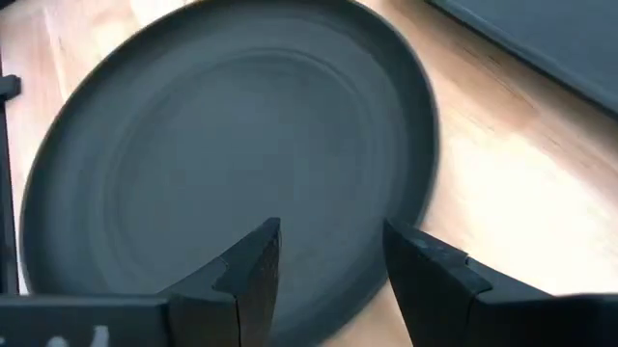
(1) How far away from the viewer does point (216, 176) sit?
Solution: 206 mm.
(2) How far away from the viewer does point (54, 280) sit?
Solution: 182 mm.
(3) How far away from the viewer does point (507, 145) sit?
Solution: 179 mm.
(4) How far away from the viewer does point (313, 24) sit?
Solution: 227 mm.
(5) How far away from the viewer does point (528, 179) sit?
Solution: 168 mm.
